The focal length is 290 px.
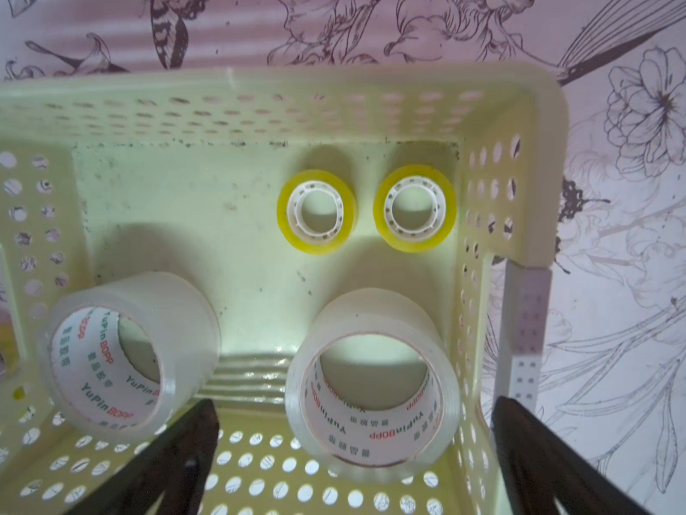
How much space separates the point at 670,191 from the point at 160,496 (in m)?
0.270

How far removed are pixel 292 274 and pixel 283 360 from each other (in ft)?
0.203

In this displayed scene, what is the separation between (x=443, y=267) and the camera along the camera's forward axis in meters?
0.188

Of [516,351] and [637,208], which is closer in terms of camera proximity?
[516,351]

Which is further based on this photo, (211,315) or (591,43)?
(211,315)

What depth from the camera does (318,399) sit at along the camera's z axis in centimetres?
19.3

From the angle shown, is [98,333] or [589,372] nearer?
[589,372]

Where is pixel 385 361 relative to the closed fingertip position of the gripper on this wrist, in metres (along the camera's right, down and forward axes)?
(0.025, 0.019, 0.110)

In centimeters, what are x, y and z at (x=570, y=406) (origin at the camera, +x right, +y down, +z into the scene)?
(15.8, 9.6, 19.4)

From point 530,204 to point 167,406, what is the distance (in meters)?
0.221

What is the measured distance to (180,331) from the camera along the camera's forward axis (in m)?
0.187

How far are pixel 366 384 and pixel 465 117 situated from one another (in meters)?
0.172

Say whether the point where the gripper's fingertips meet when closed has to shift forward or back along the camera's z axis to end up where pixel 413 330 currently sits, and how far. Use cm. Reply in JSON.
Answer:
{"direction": "forward", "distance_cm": 5.8}

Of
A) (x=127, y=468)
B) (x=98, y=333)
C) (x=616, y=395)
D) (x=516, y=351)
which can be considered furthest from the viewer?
(x=98, y=333)

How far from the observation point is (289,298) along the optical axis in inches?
8.20

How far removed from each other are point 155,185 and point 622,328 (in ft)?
1.066

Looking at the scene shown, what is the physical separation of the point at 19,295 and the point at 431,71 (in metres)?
0.256

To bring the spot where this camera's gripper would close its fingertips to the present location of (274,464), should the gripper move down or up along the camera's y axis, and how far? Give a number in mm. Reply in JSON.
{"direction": "down", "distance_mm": 75}

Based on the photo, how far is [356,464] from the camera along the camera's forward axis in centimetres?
17.2

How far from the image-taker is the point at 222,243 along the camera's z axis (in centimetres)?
20.8

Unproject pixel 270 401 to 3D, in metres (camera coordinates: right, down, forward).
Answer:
(-0.055, 0.102, 0.227)

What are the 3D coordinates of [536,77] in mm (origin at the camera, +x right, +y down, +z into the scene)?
(64, -55, 91)

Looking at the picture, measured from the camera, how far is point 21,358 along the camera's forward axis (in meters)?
0.188

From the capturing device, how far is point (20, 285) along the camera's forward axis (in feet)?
0.606

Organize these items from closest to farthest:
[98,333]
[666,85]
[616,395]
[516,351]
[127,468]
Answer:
[127,468], [516,351], [666,85], [616,395], [98,333]

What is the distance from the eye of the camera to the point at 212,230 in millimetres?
207

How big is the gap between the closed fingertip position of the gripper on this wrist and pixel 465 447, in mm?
103
